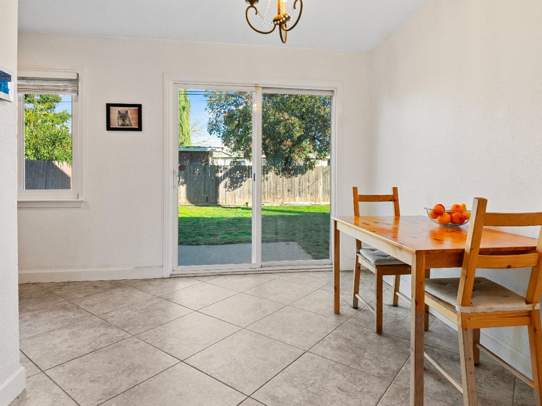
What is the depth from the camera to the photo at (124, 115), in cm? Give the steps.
Edge pixels: (106, 117), (142, 117)
Real size across the view ≈ 37.8 cm
Size in the image = 142 - 106 = 36 px
Focal length ≈ 310 px
Depth = focal length × real size / size in the image = 310 × 37.8 / 36 = 325.5 cm
